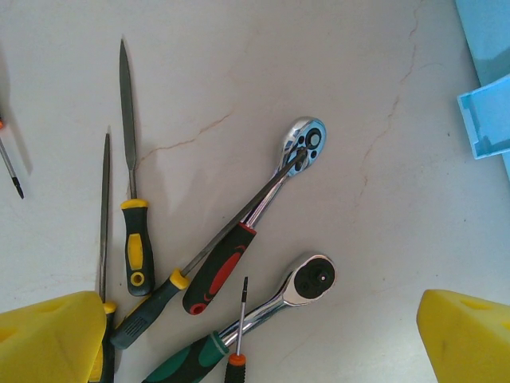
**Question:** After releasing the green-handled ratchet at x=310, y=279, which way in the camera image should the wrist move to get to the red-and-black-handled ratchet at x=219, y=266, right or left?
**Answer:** left

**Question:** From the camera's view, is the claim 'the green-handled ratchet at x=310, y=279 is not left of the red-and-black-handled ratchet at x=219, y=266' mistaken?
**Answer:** no

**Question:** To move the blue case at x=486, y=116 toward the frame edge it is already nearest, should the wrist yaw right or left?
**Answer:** left

